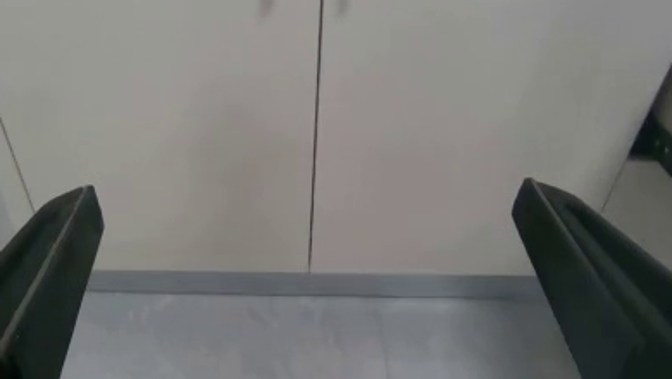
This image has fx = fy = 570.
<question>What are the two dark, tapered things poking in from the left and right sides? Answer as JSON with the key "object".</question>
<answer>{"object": "gripper fingers"}</answer>
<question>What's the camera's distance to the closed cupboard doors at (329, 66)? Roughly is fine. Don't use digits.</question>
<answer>Sixty-nine centimetres</answer>
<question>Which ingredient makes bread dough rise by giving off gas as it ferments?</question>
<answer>Yeast</answer>
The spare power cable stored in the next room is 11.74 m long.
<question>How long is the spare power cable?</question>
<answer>11.74 m</answer>
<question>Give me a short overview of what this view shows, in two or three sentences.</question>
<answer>The camera faces a pair of closed, pale cabinet doors with a thin dark gap between them. Below them is a grey strip and a smooth grey floor. Two dark gripper fingers reach in from the left and right edges.</answer>
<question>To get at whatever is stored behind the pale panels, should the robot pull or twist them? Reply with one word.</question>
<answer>Pull</answer>
